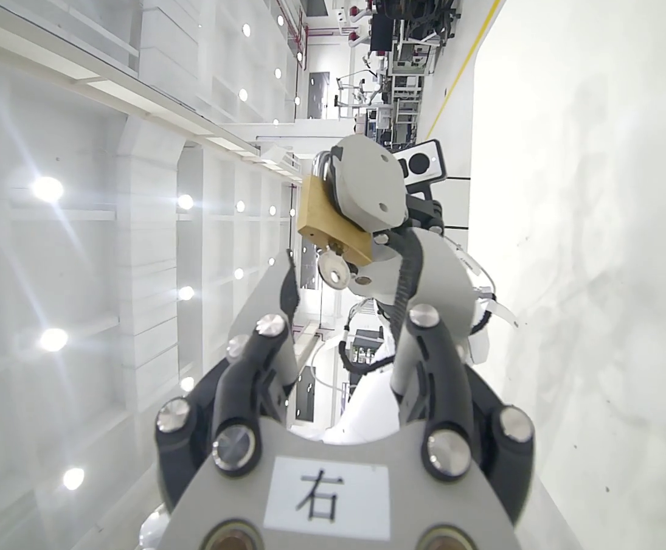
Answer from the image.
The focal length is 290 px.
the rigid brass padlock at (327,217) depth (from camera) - 16 cm.
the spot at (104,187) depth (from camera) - 344 cm.
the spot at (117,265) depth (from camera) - 364 cm.
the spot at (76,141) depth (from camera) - 305 cm.
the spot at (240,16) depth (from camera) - 501 cm.
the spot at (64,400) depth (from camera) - 318 cm.
